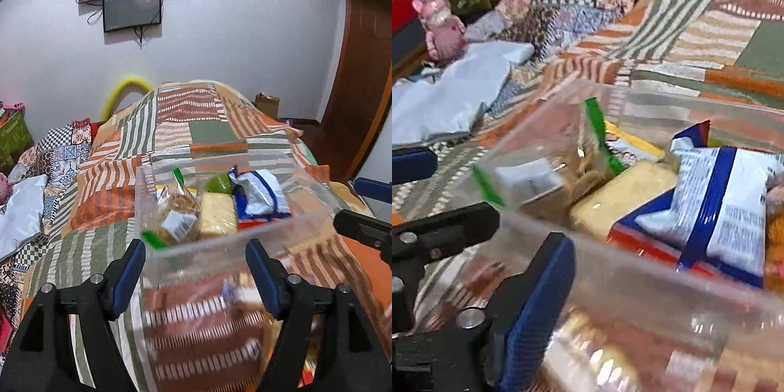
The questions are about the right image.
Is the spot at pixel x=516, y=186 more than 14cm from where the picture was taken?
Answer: yes
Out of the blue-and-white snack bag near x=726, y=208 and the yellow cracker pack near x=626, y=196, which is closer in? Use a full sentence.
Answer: Between the blue-and-white snack bag near x=726, y=208 and the yellow cracker pack near x=626, y=196, the lens is nearest to the blue-and-white snack bag.
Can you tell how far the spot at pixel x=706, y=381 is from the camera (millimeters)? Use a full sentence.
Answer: The distance from the camera to the spot at pixel x=706, y=381 is 199mm.
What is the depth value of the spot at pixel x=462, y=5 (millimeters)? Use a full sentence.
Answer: From the viewpoint of this photo, the spot at pixel x=462, y=5 is 1508mm away.
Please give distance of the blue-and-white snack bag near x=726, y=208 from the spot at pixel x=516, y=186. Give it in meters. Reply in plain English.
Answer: Straight-line distance, the blue-and-white snack bag near x=726, y=208 to the spot at pixel x=516, y=186: 0.132m.
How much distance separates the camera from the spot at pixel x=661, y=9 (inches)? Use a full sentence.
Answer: The z-distance from the camera to the spot at pixel x=661, y=9 is 20.2in.
